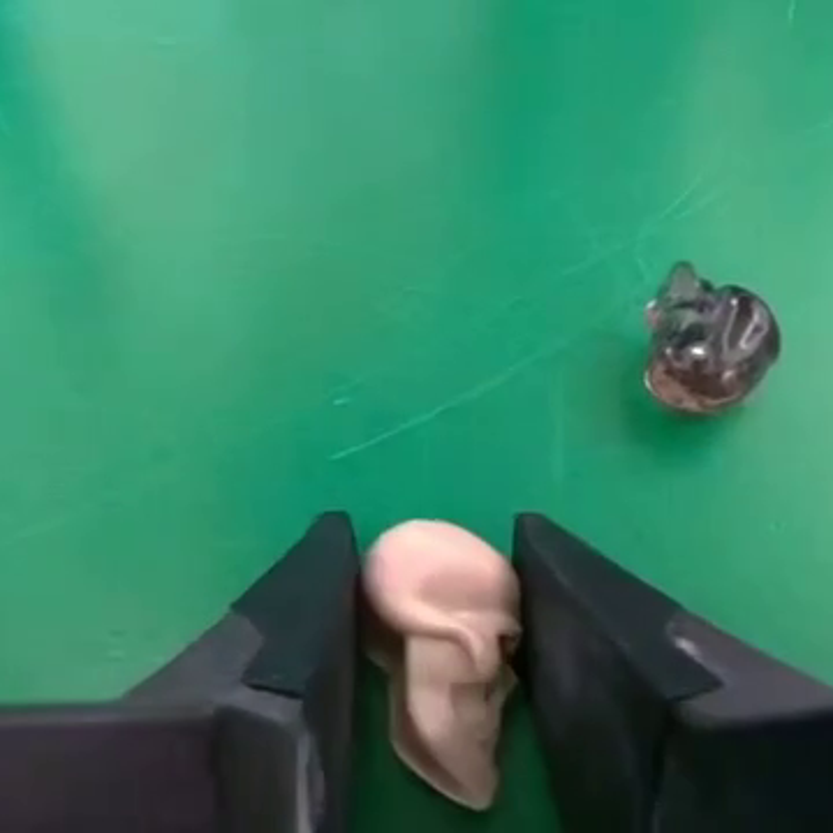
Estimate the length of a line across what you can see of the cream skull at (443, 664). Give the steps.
Real size ≈ 1.5 cm
Edges: (385, 668), (507, 661)
Size in the image = √((507 - 385)² + (668 - 661)²) = 122 px
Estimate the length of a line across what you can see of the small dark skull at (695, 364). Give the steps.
Real size ≈ 2.1 cm
Edges: (674, 408), (734, 288)
Size in the image = √((734 - 674)² + (408 - 288)²) = 134 px
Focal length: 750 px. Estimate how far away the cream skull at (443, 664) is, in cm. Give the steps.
Depth = focal length × real size / size in the image = 750 × 1.5 / 122 = 9.2 cm
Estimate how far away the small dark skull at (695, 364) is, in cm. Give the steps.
Depth = focal length × real size / size in the image = 750 × 2.1 / 134 = 11.8 cm
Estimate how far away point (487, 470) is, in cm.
11.1
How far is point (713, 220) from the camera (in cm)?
13.6
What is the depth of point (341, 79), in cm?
17.0
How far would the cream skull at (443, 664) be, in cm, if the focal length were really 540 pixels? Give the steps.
Depth = focal length × real size / size in the image = 540 × 1.5 / 122 = 6.6 cm
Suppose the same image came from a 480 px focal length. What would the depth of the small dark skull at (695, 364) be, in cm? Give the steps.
Depth = focal length × real size / size in the image = 480 × 2.1 / 134 = 7.5 cm
